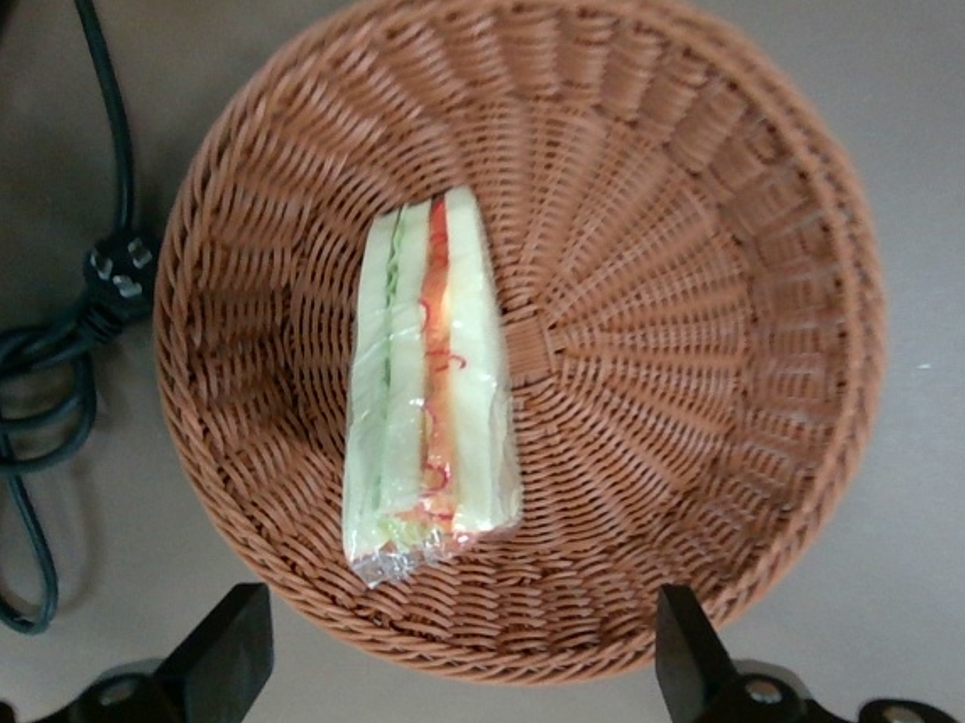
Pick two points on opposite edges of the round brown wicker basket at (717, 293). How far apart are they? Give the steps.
True size ≈ 29.2 cm
Edge pixels: (154, 326), (883, 326)
Apparent size = 883 − 154 = 729 px
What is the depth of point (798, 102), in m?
0.242
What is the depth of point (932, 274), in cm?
30.7
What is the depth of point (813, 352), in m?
0.276
